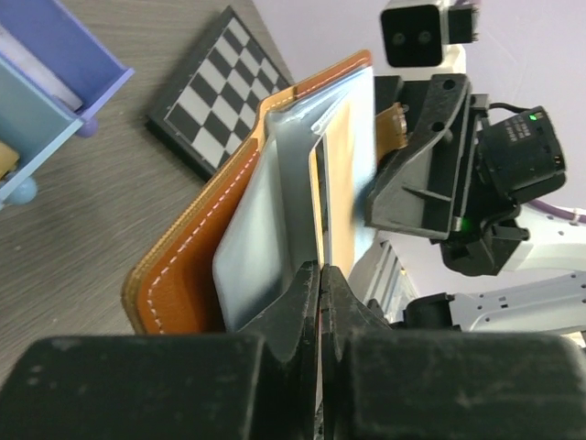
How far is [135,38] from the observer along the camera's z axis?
0.439m

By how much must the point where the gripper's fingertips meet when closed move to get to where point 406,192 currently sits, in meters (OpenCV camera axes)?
(0.051, -0.033, 0.054)

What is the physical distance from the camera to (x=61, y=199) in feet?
1.010

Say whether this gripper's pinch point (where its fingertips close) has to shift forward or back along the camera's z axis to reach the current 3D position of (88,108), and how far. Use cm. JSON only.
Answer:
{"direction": "forward", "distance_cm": 11.2}

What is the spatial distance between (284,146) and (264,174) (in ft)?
0.045

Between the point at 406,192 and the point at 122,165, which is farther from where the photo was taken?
the point at 122,165

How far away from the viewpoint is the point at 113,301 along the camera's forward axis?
310 mm

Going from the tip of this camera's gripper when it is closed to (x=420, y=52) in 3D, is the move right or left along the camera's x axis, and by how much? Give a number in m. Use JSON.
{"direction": "right", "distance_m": 0.077}

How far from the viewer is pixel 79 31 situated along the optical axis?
290 mm

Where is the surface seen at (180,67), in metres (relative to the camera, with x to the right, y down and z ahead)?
(-0.133, -0.183, 0.484)

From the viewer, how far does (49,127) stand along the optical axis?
10.09 inches

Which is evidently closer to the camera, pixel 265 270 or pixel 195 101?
pixel 265 270

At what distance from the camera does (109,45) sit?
1.327 ft

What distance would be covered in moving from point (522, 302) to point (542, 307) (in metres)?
0.023

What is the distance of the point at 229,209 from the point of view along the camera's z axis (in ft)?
0.405

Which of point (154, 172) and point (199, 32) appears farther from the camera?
point (199, 32)

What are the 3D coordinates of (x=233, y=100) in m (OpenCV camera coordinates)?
(-0.074, -0.153, 0.512)

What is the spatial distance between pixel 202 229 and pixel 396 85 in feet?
0.598

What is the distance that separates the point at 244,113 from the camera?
0.522 metres

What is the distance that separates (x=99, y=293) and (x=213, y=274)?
9.00 inches

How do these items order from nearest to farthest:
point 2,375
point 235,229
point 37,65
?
point 2,375, point 235,229, point 37,65

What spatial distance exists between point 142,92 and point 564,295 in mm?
524

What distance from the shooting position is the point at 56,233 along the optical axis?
296mm

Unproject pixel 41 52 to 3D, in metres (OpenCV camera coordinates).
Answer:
(-0.185, -0.124, 0.306)

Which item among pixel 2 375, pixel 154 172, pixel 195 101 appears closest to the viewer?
pixel 2 375

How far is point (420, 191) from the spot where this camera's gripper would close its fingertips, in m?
0.095

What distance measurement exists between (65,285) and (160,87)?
0.244 m
